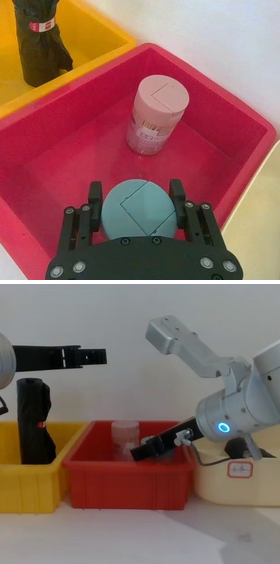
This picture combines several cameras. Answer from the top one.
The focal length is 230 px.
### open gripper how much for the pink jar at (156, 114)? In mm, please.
44

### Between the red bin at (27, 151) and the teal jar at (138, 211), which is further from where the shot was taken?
red bin

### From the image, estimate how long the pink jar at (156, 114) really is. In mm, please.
88

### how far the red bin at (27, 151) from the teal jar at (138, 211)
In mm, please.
139

